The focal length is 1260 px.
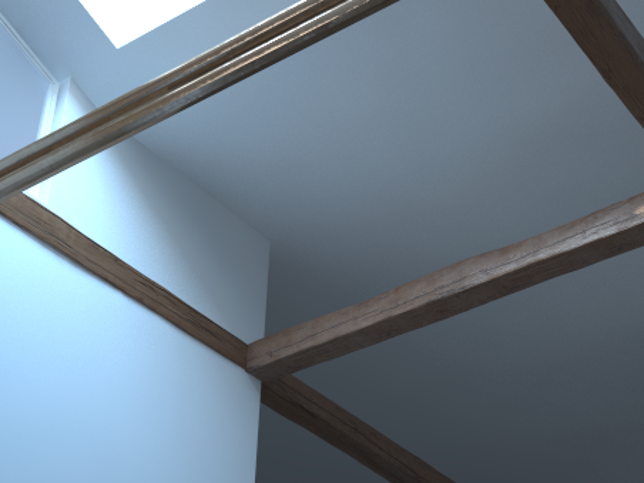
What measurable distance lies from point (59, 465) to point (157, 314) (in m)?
0.88

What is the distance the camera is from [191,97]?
3.54 m

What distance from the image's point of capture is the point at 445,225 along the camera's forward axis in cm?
577

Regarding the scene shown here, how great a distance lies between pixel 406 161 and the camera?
213 inches

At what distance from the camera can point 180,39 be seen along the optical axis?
4.94 meters

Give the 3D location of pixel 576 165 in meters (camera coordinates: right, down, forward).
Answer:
(1.10, -0.33, 5.40)

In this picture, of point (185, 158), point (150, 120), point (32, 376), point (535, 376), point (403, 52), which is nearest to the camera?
point (150, 120)

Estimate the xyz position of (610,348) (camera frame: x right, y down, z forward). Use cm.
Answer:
(153, 57, 659)

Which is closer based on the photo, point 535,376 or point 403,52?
point 403,52

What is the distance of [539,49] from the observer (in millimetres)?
4850

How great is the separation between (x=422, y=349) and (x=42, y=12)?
271 cm

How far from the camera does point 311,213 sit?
573 centimetres

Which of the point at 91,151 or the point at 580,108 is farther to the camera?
the point at 580,108

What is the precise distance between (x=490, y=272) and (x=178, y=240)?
1.36 meters

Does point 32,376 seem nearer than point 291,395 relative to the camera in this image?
Yes

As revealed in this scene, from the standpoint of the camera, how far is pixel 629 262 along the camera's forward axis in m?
5.96

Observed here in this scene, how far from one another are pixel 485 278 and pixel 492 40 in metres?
0.91

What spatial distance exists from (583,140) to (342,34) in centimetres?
116

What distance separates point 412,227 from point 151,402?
1566mm

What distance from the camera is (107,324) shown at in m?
4.82

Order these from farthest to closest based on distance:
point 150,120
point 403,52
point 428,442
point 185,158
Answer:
1. point 428,442
2. point 185,158
3. point 403,52
4. point 150,120

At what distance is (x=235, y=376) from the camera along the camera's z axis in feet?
17.5

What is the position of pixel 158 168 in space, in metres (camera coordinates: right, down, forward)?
(-0.68, -0.30, 5.42)
